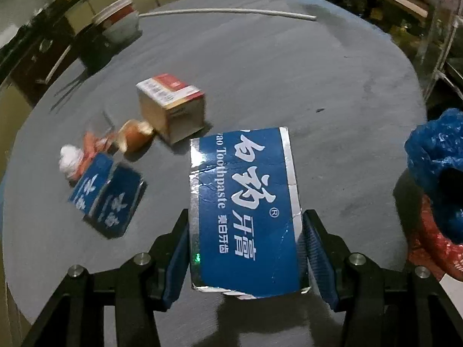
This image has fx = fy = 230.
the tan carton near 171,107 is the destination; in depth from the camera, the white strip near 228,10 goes closer
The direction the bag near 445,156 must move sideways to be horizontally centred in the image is left.
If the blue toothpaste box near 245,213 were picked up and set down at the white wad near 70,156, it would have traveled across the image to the left.
